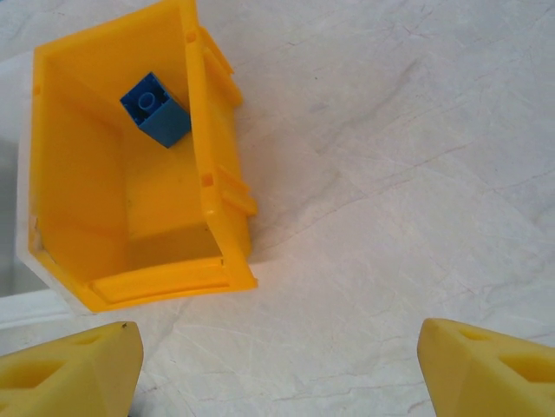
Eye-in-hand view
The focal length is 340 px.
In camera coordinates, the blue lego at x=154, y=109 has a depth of 24.1cm.
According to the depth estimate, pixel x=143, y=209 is 27.0cm from the camera.
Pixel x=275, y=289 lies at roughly 23.4cm from the camera.
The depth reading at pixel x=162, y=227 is 26.3cm.
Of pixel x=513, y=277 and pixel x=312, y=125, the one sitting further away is pixel x=312, y=125.
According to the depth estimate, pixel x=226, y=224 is 18.3cm from the camera.
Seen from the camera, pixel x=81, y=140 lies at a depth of 23.8cm.
